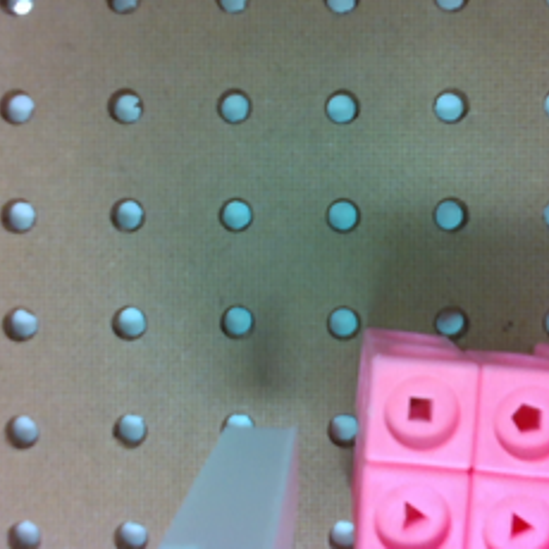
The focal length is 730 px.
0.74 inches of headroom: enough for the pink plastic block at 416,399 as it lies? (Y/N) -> N
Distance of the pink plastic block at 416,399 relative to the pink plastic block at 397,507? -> approximately 0.8 inches
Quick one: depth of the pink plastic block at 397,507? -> approximately 5.3 inches
